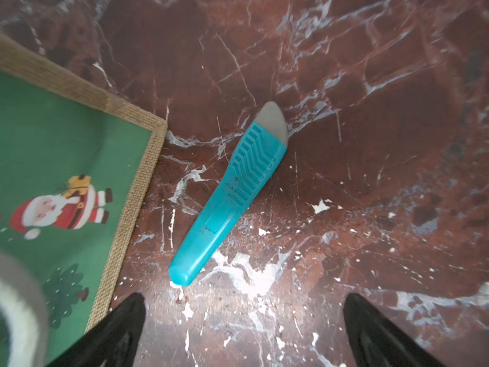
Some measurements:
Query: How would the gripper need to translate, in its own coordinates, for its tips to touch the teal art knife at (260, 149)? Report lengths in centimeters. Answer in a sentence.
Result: The three-part move needed to put the fingertips on the teal art knife at (260, 149) is 1.2 cm right, 4.1 cm up and 8.6 cm forward.
